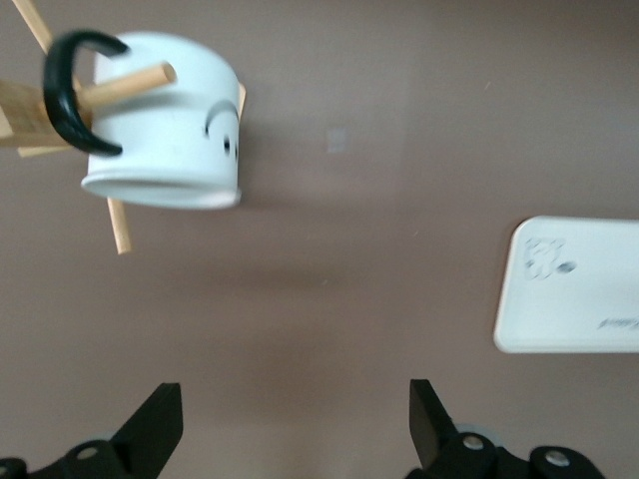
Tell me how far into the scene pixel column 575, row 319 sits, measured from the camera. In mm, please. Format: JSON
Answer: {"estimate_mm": 621}
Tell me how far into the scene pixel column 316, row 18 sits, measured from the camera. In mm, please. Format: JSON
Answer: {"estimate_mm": 474}
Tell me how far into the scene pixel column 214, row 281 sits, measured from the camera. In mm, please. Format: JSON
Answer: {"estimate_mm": 542}
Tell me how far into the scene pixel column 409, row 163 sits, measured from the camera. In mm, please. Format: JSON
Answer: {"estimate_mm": 531}
